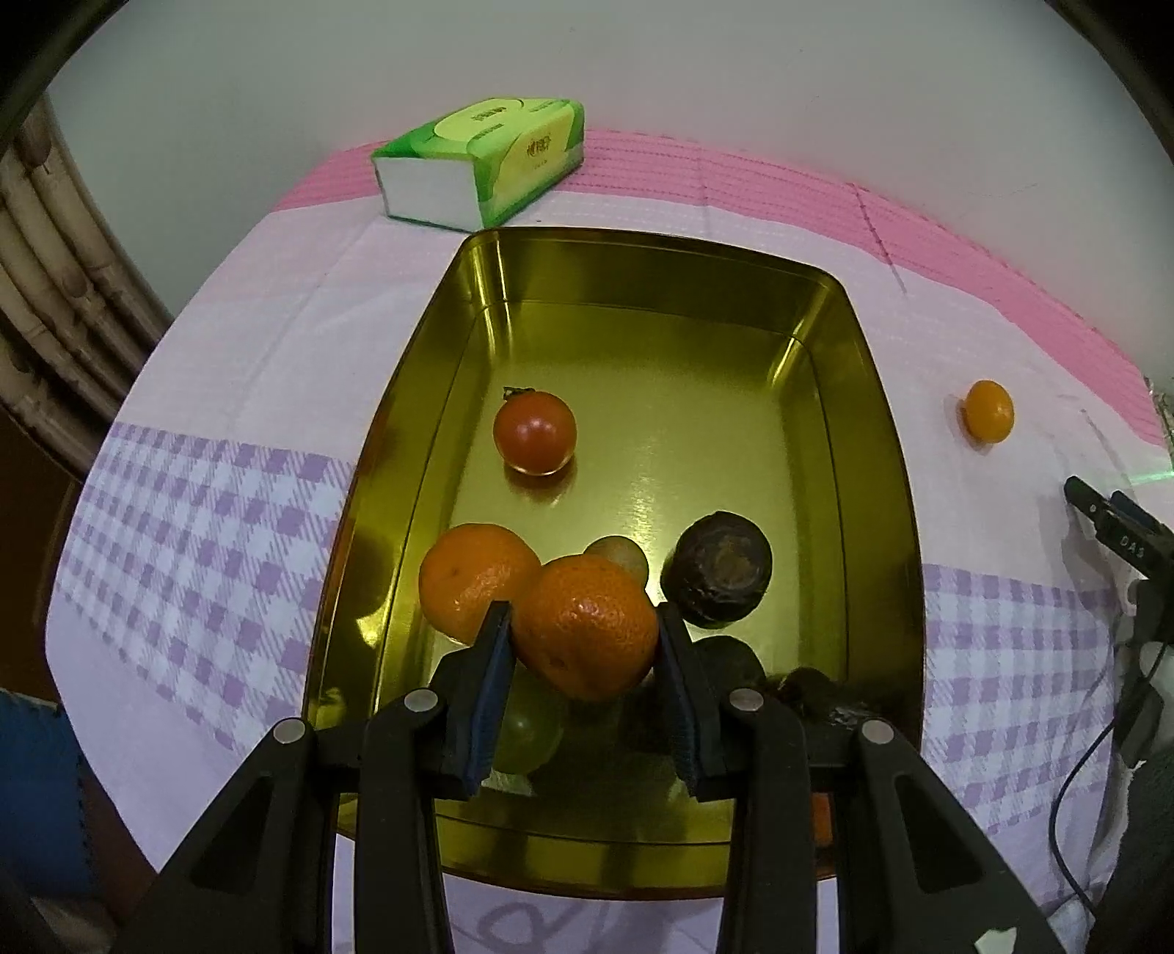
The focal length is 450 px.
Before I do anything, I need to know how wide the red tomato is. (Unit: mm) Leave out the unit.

30

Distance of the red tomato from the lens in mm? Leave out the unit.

155

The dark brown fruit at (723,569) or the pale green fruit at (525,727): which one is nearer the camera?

pale green fruit

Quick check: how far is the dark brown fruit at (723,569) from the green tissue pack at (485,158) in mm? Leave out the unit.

250

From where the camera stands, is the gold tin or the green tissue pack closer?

gold tin

